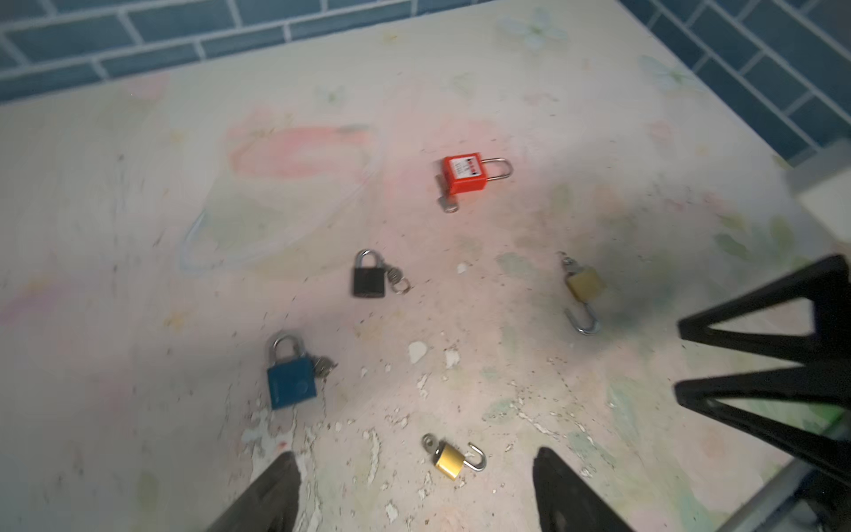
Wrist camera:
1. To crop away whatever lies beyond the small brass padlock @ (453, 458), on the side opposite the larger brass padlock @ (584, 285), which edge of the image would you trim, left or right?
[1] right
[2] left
[2] left
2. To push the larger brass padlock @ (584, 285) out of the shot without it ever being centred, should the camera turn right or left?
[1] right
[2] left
[2] left
